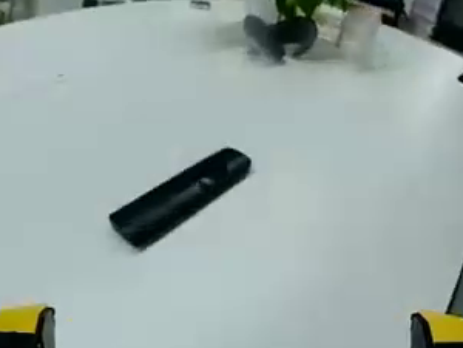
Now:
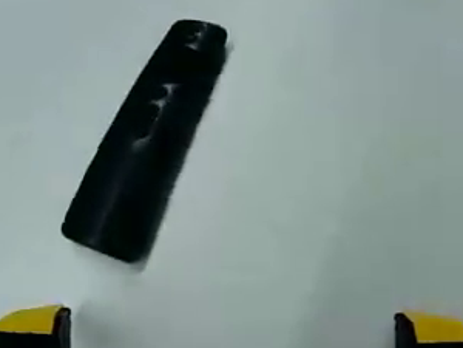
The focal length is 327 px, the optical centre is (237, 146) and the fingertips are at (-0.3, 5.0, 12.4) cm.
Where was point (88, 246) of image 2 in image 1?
[120, 233]
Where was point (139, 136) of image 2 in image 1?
[176, 193]
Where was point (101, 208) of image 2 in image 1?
[140, 215]
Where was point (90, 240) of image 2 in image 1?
[124, 229]
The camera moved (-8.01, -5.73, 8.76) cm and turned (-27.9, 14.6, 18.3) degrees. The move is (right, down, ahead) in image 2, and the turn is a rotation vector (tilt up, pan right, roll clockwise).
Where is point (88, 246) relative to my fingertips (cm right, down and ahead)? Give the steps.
Match in image 1: (120, 233)
Lens distortion: large, but it mostly cancels out here
Without the rotation = (120, 233) rotated by (27.9, -14.6, -18.3) degrees = (33, 123)
Parallax in y = 123 − 246 = -123 px
Pixels from centre = 123 − 146 = -23 px
Depth = (focal length × move down − pixels from centre × move ahead) ÷ parallax = (327 × (-5.73) − (-23) × 8.76) ÷ (-123) = (-1873.71 − (-201.48)) ÷ (-123) = -1672.23 ÷ (-123) = 13.6 cm
Right of the camera ≈ -6.9 cm
Down from the camera ≈ 4.6 cm
Offset = (right, down, depth) − fingertips = (-6.9, 4.6, 13.6) − (-0.3, 5.0, 12.4) = (-6.6, -0.4, 1.2) cm
Between the fingers? no
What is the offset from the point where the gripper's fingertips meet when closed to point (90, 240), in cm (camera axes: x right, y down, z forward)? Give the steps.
Match in image 1: (124, 229)
Lens distortion: large, but it mostly cancels out here
Without the rotation = (124, 229) rotated by (27.9, -14.6, -18.3) degrees = (35, 118)
Parallax in y = 118 − 240 = -122 px
Pixels from centre = 118 − 146 = -28 px
Depth = (focal length × move down − pixels from centre × move ahead) ÷ parallax = (327 × (-5.73) − (-28) × 8.76) ÷ (-122) = (-1873.71 − (-245.28)) ÷ (-122) = -1628.43 ÷ (-122) = 13.3 cm
Right of the camera ≈ -6.6 cm
Down from the camera ≈ 4.2 cm
Offset = (right, down, depth) − fingertips = (-6.6, 4.2, 13.3) − (-0.3, 5.0, 12.4) = (-6.3, -0.8, 0.9) cm
Between the fingers? no
